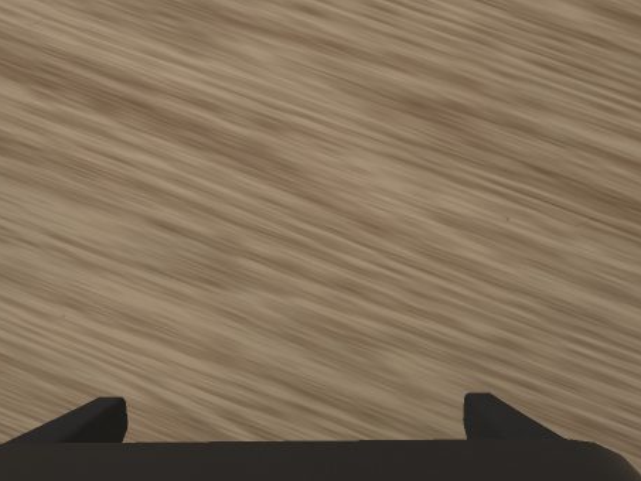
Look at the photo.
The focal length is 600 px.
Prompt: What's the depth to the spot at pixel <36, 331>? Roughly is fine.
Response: About 216 millimeters.

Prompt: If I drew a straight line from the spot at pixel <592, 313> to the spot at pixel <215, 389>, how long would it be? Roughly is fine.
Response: About 128 millimeters.

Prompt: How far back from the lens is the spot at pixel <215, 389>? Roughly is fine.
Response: About 210 millimeters.

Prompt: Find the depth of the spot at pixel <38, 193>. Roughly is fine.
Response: About 211 millimeters.

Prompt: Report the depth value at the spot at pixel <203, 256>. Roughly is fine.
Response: About 207 millimeters.

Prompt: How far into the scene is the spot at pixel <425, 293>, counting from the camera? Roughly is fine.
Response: About 200 millimeters.

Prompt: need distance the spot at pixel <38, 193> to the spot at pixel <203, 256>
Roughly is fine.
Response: About 62 millimeters.

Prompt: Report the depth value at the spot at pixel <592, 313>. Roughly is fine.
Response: About 195 millimeters.

